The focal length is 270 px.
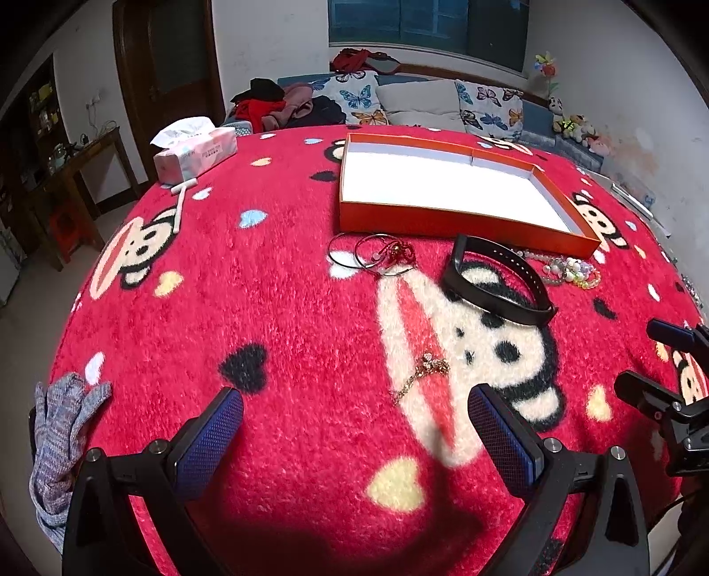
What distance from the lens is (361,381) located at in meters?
0.152

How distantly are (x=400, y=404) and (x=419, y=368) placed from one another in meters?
0.025

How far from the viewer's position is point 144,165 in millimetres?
1590

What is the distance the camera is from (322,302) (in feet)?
0.614

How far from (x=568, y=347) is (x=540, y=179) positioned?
0.988ft

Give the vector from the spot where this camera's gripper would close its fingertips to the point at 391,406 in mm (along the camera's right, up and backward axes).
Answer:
(20, -20, -13)

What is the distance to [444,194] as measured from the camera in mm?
278

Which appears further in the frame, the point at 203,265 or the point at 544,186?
the point at 544,186

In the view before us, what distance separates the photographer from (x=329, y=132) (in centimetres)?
42.7

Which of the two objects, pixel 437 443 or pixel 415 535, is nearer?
pixel 415 535

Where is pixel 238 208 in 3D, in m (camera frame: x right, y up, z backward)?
(-0.129, 0.110, -0.266)

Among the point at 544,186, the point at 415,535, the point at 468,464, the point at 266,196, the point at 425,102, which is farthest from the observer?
the point at 425,102

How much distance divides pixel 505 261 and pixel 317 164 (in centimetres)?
26.5

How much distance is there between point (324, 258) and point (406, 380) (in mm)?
116

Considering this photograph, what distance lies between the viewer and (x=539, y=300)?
18.2 cm

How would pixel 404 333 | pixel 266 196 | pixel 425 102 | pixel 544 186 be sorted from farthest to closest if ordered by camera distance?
1. pixel 425 102
2. pixel 544 186
3. pixel 266 196
4. pixel 404 333

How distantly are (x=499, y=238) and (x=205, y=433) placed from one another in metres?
0.265

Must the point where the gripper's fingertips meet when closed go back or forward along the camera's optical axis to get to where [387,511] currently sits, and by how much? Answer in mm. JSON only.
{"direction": "back", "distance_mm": 22}

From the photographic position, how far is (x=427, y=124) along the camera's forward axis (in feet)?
4.753

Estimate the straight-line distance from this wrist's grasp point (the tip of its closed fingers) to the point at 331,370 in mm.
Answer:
29

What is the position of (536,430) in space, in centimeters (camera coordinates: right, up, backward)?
(11.1, -7.5, -12.7)

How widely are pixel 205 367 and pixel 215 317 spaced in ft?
0.131

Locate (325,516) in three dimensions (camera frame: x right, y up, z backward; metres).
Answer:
(-0.015, -0.104, -0.107)

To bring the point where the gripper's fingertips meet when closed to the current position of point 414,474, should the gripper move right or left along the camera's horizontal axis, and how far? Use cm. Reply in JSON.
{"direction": "right", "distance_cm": 3.1}

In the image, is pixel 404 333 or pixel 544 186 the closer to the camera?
pixel 404 333

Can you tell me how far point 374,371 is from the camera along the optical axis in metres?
0.156

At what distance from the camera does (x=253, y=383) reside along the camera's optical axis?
0.493ft
